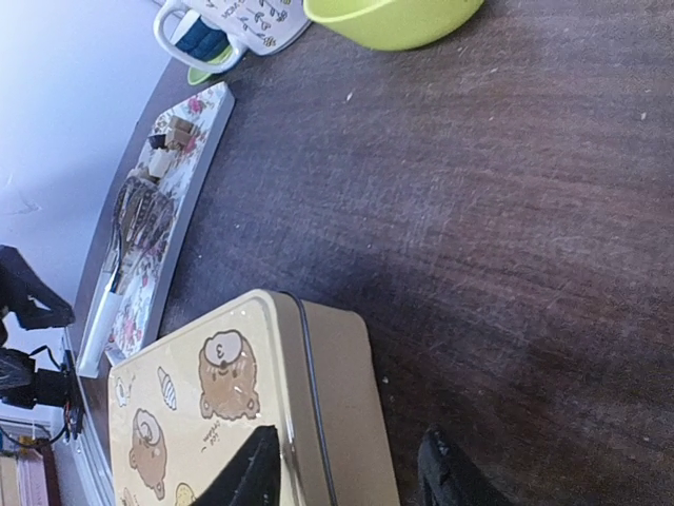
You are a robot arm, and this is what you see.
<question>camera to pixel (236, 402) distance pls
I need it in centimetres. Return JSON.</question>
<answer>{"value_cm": 11.5}</answer>
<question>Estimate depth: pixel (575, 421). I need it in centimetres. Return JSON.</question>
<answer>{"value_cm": 8.9}</answer>
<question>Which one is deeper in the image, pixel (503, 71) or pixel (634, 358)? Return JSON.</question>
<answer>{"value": "pixel (503, 71)"}</answer>
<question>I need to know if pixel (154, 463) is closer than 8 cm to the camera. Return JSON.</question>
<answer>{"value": false}</answer>
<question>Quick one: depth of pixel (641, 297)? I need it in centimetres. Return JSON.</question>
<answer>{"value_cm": 8.7}</answer>
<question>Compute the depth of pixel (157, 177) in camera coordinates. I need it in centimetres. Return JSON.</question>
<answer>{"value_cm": 36.9}</answer>
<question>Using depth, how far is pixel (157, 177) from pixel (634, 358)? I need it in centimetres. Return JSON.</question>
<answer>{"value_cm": 43.5}</answer>
